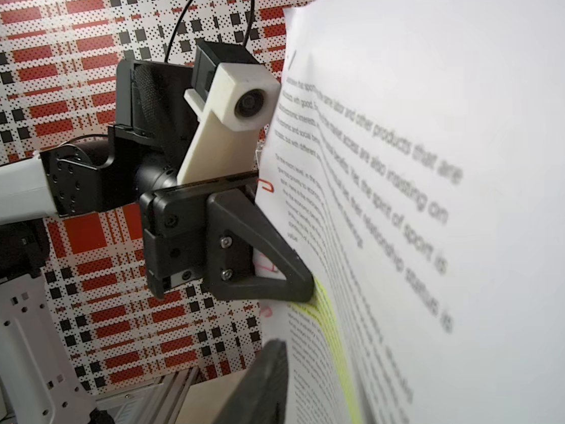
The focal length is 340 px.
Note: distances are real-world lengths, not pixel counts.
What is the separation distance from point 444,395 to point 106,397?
0.948m

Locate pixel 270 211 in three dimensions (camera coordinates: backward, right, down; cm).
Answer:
(-20.3, -0.5, -0.1)

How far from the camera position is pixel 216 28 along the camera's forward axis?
28.17 inches

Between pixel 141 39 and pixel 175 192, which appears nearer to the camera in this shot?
pixel 175 192

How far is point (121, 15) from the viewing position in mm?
721

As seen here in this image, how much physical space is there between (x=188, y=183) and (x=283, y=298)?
3.58 inches

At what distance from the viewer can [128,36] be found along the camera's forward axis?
72.9cm

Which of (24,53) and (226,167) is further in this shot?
(24,53)

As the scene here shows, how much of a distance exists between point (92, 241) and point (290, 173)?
0.758m

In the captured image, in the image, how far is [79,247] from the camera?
0.825 meters

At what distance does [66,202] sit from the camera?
1.161ft

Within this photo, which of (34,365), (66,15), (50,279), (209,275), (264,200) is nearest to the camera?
(264,200)

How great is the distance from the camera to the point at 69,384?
51.5 centimetres

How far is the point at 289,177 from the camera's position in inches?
6.91

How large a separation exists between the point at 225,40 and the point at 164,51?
4.90 inches

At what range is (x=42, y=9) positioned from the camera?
2.387 feet

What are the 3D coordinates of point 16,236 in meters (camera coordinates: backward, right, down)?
(-0.490, -0.308, 0.022)

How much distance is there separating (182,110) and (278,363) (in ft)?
0.733

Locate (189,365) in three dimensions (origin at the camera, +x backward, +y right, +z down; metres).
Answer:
(-0.865, -0.193, 0.315)

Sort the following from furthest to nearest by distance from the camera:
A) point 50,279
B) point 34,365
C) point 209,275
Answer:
1. point 50,279
2. point 34,365
3. point 209,275

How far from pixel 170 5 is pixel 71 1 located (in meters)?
0.181

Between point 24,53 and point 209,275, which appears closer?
point 209,275

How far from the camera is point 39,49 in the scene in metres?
0.744
